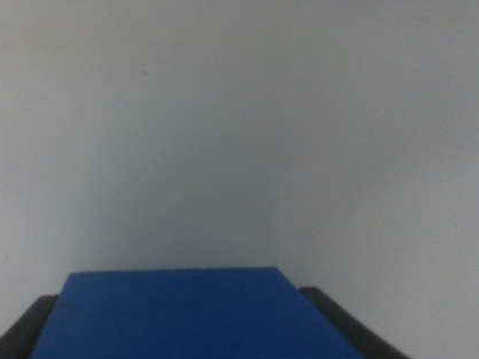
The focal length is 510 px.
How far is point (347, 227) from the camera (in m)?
0.154
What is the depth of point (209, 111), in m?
0.148
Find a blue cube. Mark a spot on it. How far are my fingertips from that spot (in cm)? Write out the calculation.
Where the fingertips would meet: at (182, 338), depth ≈ 11.9 cm
Blue cube: at (164, 339), depth ≈ 9.9 cm
Ahead = object depth − fingertip depth = 9.9 − 11.9 = -2.0 cm
Right of the fingertips ≈ -0.4 cm
Down from the fingertips ≈ -0.5 cm
Straight-line distance = √(ahead² + right² + down²) = √((-2.0)² + (-0.4)² + (-0.5)²) = 2.1 cm
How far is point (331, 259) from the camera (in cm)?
15.4
